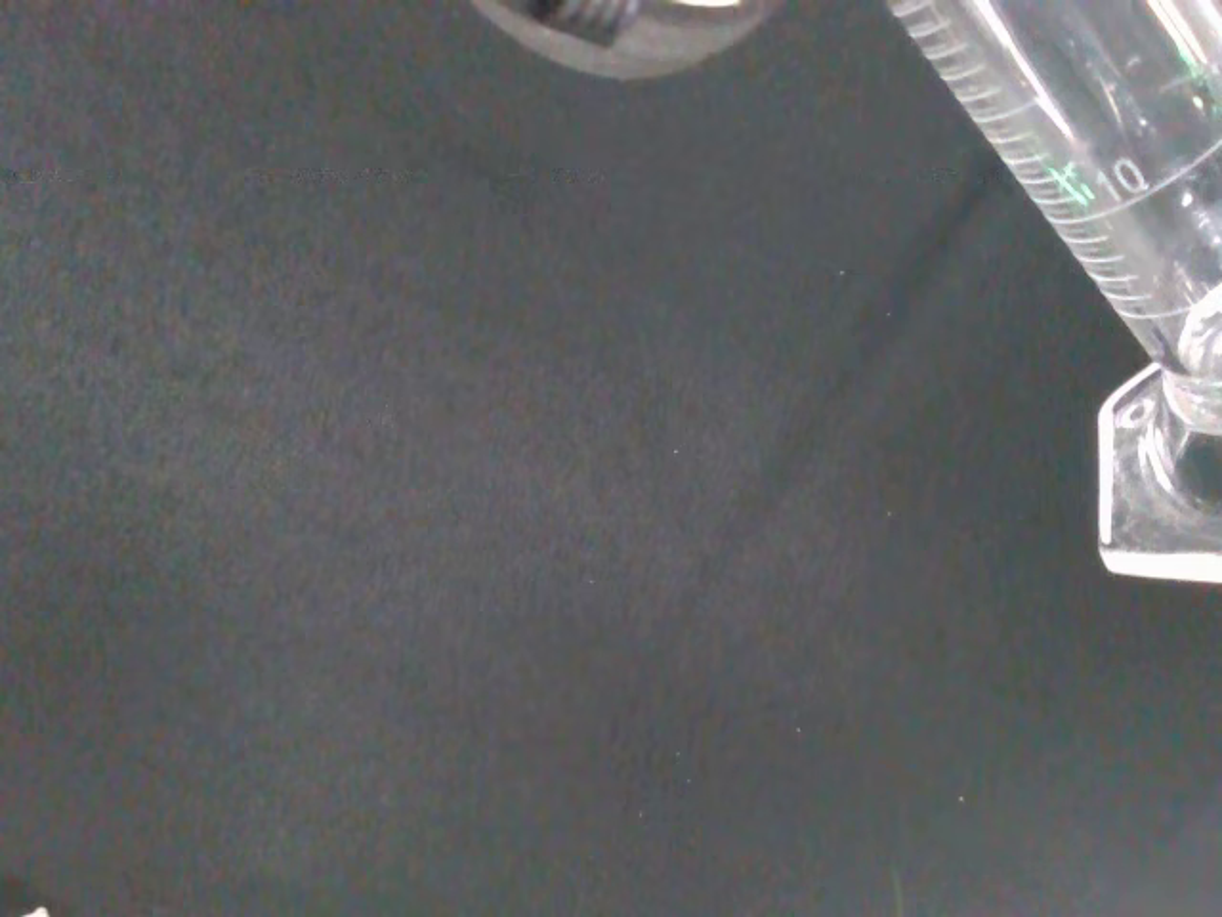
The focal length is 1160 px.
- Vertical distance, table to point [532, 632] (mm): 0
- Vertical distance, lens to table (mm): 283
